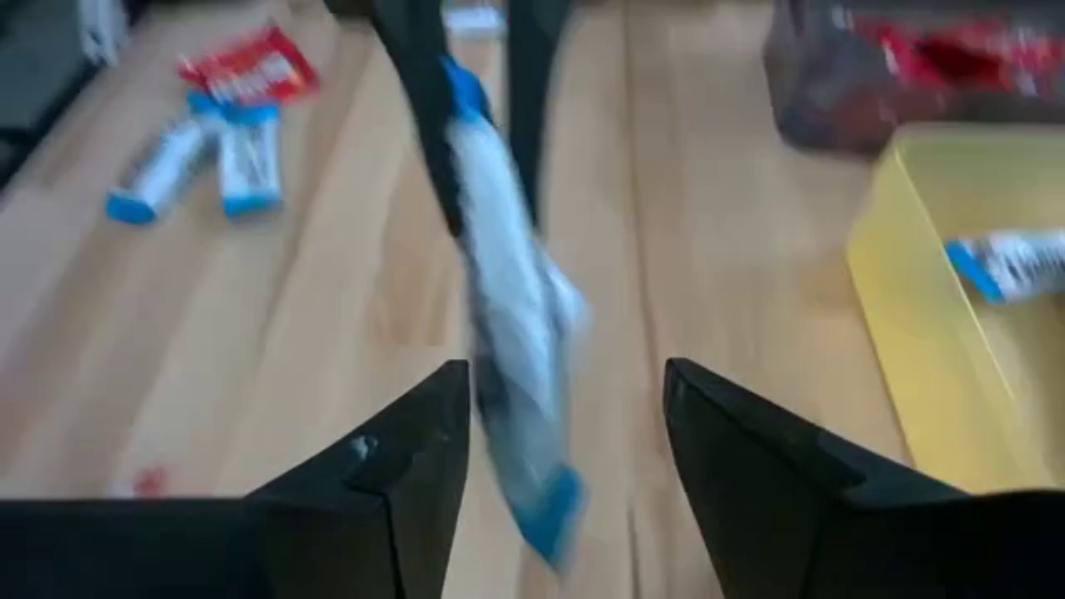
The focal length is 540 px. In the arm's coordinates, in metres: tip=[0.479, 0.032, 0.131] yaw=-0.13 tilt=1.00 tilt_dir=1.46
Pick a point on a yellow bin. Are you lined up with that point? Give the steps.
Yellow bin: at (970, 180)
Going straight down, the gripper lands at: (565, 540)
Gap right in the picture ≈ 0.207 m
Gap up in the picture ≈ 0.155 m
Picture right, in the arm's axes = (cos(yaw), sin(yaw)) = (cos(-0.13), sin(-0.13)) = (0.992, -0.130)
Picture up, in the arm's axes = (-sin(yaw), cos(yaw)) = (0.130, 0.992)
Move = gap right * picture right + gap up * picture up = 0.207 * (0.992, -0.130) + 0.155 * (0.130, 0.992) = (0.225, 0.127) m
Target = tip + move = (0.479, 0.032) + (0.225, 0.127) = (0.704, 0.159) m
Distance to move = sqrt(0.225^2 + 0.127^2) = 0.258 m
Lined up (within 0.02 m)? 0.258 >= 0.02, so no
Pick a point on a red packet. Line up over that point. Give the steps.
Red packet: at (257, 74)
Going straight down, the gripper lands at: (565, 540)
Gap right in the picture ≈ -0.197 m
Gap up in the picture ≈ 0.288 m
Picture right, in the arm's axes = (cos(yaw), sin(yaw)) = (cos(-0.13), sin(-0.13)) = (0.992, -0.130)
Picture up, in the arm's axes = (-sin(yaw), cos(yaw)) = (0.130, 0.992)
Move = gap right * picture right + gap up * picture up = -0.197 * (0.992, -0.130) + 0.288 * (0.130, 0.992) = (-0.158, 0.311) m
Target = tip + move = (0.479, 0.032) + (-0.158, 0.311) = (0.321, 0.343) m
Distance to move = sqrt((-0.158)^2 + 0.311^2) = 0.349 m
Lined up to begin with (within 0.02 m)? 0.349 >= 0.02, so no
